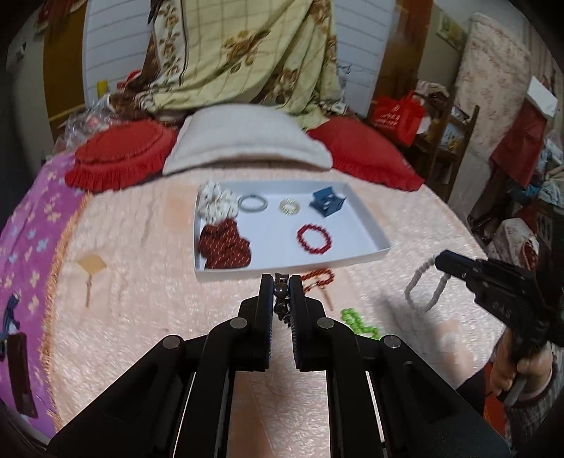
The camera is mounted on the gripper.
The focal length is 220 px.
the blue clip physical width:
63mm
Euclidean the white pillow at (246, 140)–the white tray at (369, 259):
378mm
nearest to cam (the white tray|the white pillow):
the white tray
